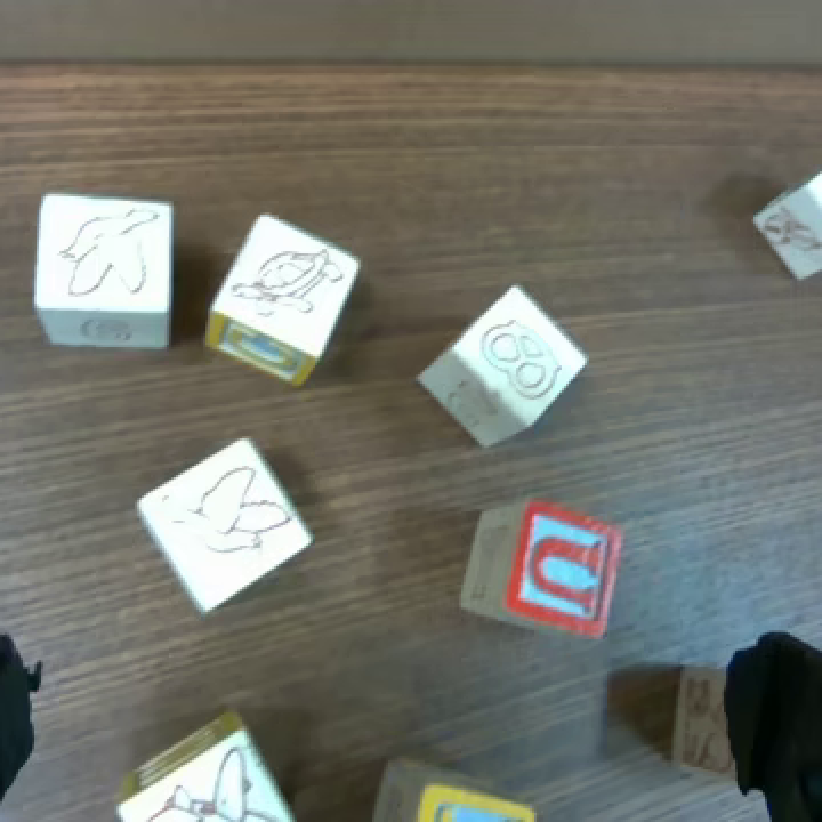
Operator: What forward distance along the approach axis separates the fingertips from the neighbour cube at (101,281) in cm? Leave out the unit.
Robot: 10.3
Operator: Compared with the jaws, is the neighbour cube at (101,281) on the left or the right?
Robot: left
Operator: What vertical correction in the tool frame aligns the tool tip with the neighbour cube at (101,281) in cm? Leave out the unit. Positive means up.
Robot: +2.2
